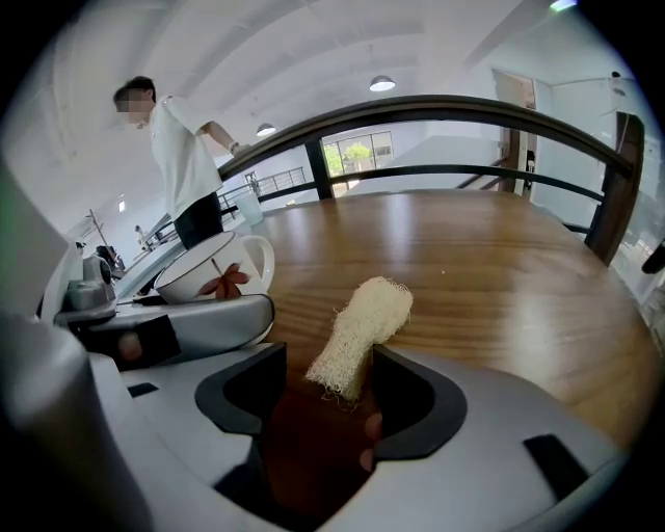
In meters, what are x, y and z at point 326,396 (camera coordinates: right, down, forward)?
(-0.002, 0.086, 0.088)

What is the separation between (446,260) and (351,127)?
0.51 metres

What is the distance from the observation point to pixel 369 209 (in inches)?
13.52

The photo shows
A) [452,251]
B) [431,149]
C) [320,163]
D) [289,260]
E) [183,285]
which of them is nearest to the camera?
[183,285]

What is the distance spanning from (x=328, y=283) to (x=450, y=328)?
12.7cm

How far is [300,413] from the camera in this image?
8.1 cm

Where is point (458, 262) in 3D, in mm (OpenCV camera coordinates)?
(149, -7, 152)

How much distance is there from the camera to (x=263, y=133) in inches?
111.75

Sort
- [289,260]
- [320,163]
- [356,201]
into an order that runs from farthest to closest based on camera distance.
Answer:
1. [320,163]
2. [356,201]
3. [289,260]

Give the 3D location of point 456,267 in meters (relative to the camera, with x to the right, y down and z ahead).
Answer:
(0.141, 0.000, 0.147)

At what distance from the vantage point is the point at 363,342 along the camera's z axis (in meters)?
0.10

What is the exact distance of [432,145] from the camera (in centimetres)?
124.1

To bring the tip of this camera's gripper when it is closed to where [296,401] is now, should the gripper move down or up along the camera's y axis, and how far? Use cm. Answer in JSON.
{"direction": "down", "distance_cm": 3.9}

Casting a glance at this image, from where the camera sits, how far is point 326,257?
22.4 cm

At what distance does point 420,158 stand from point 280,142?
1.57 m

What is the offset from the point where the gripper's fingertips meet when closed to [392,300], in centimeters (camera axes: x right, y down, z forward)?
(5.4, -2.8, 0.6)

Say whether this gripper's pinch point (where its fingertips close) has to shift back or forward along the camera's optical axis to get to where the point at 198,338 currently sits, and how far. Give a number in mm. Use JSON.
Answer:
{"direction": "back", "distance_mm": 44}

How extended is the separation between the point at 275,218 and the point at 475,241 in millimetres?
504

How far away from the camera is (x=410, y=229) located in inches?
9.15

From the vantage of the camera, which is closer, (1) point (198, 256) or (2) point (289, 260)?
(1) point (198, 256)

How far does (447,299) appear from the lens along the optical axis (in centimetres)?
12.2

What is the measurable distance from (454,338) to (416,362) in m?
0.07

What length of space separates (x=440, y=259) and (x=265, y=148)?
0.69 m

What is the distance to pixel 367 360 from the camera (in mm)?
106

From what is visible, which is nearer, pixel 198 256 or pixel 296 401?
pixel 296 401

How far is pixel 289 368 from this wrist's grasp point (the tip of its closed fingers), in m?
0.04
